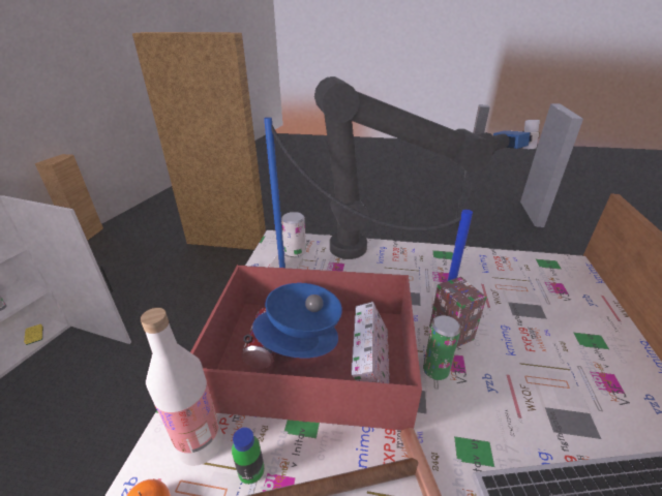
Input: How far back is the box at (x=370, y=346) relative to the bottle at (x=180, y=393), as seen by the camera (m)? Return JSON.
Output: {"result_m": 0.179}
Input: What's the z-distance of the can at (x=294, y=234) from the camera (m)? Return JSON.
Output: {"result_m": 1.060}
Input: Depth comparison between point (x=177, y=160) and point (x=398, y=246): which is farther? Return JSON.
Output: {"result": "point (x=177, y=160)"}
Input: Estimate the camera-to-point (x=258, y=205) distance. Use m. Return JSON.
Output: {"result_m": 2.497}
